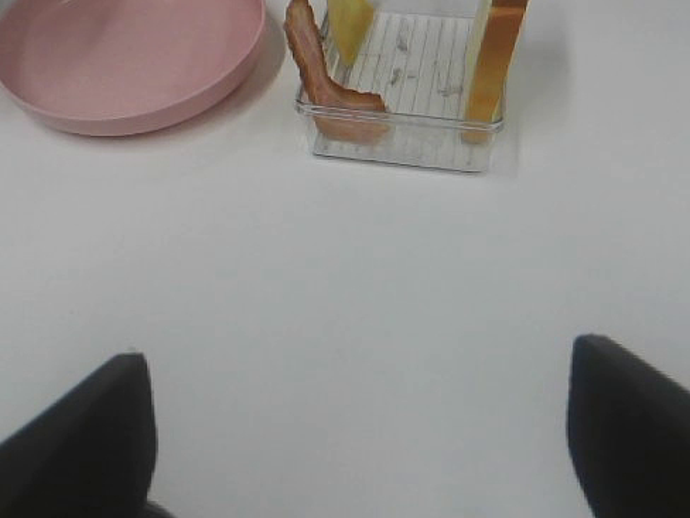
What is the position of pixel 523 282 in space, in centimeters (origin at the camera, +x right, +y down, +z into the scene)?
(10.4, 1.3, 41.4)

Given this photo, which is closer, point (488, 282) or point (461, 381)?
point (461, 381)

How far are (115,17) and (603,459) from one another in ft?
1.834

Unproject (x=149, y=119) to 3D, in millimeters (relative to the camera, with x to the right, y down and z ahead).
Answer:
(-132, -94, 475)

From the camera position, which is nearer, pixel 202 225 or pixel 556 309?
pixel 556 309

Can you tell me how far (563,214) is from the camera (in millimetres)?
442

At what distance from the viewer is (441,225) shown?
1.446ft

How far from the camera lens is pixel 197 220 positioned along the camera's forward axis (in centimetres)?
45.1

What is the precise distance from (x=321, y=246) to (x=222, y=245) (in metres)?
0.061

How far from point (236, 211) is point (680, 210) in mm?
279

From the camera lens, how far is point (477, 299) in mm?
408

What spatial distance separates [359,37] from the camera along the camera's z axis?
54.7cm

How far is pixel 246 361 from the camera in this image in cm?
39.1

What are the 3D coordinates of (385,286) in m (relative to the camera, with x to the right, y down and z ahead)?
(0.024, 0.016, 0.416)

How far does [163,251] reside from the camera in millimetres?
437

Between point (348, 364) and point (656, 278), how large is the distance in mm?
186

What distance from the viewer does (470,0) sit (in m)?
0.553

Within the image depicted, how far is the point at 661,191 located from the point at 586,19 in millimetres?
185

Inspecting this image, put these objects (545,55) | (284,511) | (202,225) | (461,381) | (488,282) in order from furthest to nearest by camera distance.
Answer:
(545,55) > (202,225) > (488,282) > (461,381) > (284,511)

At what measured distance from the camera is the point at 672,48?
0.532 metres

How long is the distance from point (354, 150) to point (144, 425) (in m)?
0.369

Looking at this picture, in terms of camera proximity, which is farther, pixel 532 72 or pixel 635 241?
pixel 532 72

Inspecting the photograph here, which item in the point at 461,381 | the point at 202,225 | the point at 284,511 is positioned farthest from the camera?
the point at 202,225
